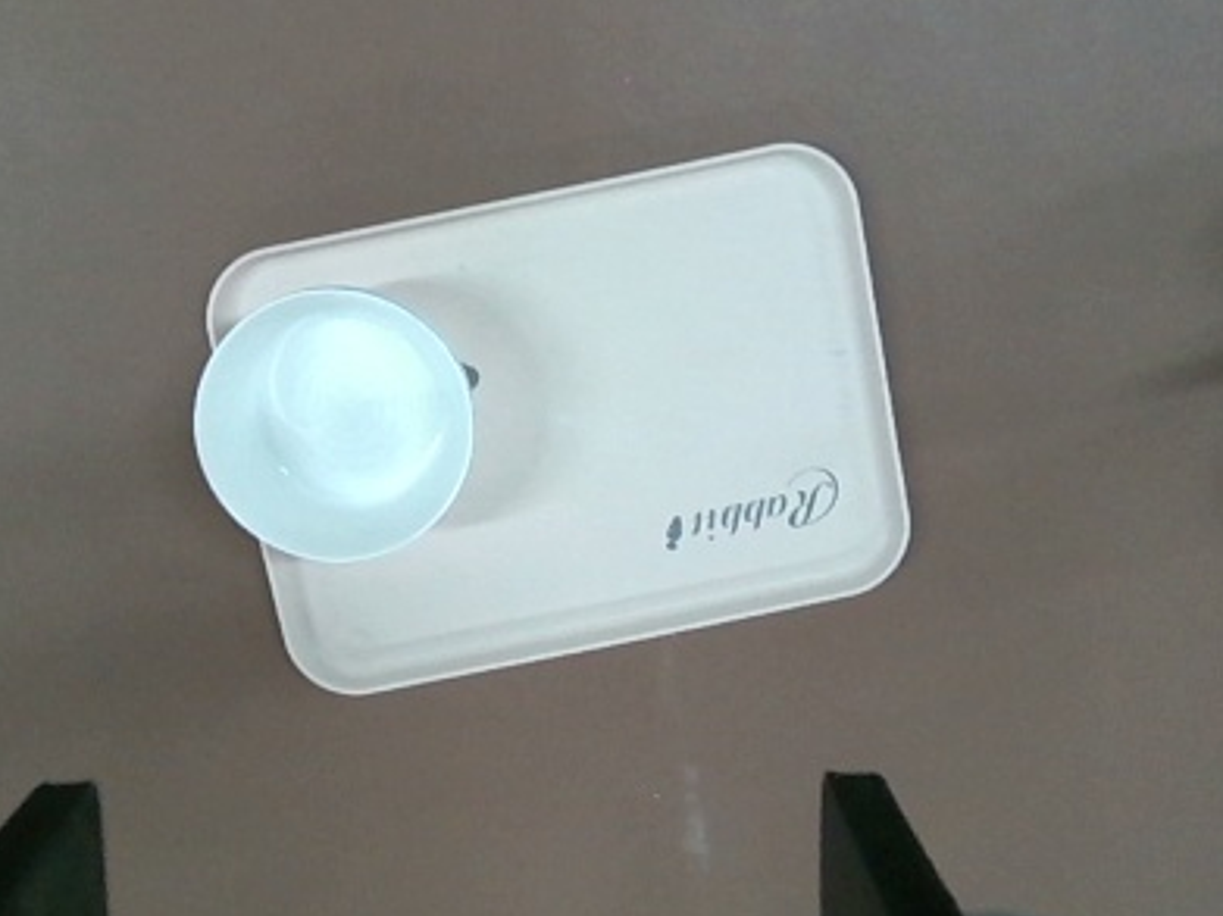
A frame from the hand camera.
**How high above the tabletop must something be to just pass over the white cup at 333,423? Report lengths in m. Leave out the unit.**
0.05

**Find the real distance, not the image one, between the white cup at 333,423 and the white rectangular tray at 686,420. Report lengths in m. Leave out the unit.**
0.17

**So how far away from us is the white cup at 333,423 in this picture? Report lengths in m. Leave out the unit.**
0.56

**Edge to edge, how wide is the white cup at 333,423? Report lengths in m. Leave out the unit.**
0.12

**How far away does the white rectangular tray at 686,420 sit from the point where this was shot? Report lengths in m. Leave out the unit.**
0.58

